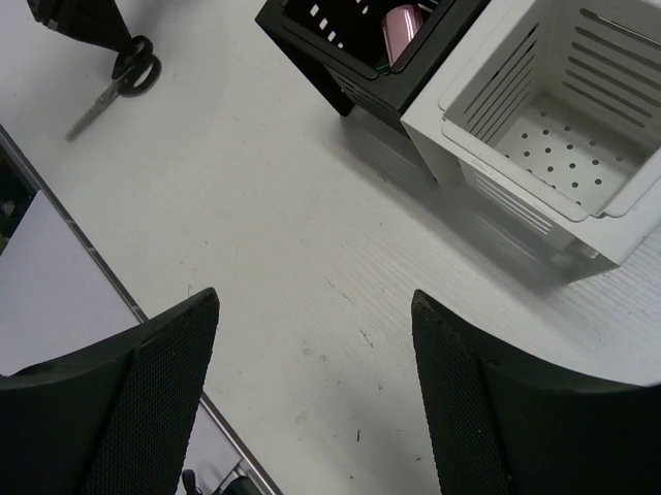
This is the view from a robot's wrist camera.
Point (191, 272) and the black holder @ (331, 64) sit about 25.5 cm from each other.
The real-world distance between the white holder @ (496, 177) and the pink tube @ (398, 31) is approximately 15.3 cm.
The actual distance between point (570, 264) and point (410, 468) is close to 18.1 cm.
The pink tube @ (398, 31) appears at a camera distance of 26.3 cm.
